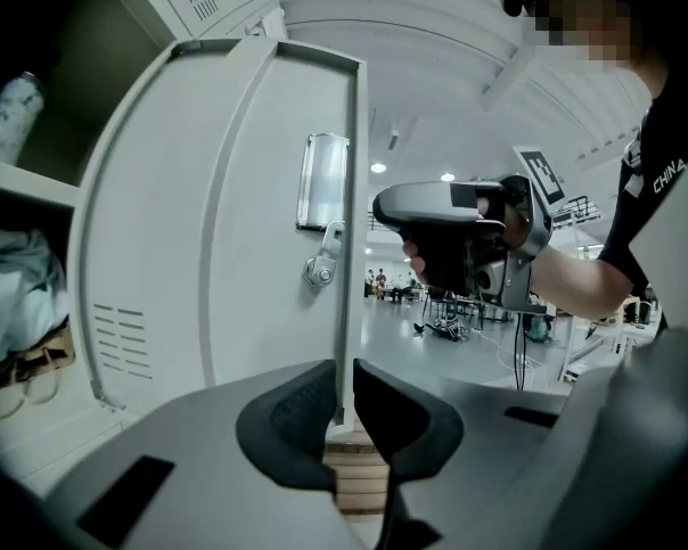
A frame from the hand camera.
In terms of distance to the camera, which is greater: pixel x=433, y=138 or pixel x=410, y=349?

Pixel x=433, y=138.

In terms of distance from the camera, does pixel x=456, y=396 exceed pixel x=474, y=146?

No.

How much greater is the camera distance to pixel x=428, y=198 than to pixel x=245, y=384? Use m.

0.04 m.

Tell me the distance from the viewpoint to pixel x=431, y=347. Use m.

1.92 m.

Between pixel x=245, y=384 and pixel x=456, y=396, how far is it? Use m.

0.09 m.

